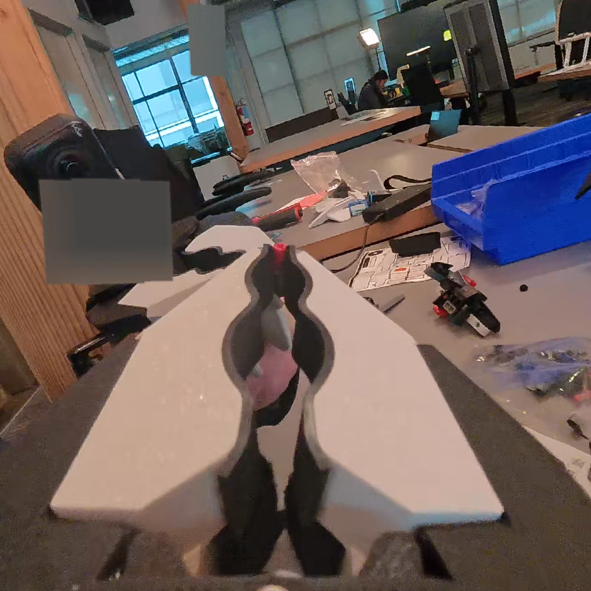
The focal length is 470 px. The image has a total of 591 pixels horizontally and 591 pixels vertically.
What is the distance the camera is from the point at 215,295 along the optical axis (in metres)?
0.106

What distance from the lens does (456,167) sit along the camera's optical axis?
2.338 ft

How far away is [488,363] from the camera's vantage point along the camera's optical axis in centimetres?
38.5

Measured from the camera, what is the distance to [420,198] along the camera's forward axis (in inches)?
31.06

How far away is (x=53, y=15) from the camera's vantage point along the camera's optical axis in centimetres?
430.5

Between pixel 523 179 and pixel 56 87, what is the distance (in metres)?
0.682

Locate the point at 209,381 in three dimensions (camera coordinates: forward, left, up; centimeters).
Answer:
(8.4, 1.6, -1.6)

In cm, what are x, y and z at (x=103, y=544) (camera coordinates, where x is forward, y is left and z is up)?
(5.9, 2.5, -3.2)

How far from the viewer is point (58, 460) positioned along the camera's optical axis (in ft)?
0.225

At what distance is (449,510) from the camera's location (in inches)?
2.56

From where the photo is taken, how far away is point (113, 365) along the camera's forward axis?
86 millimetres

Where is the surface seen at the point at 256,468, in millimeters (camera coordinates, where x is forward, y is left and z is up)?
(359, 31, -133)

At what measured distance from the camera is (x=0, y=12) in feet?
2.049
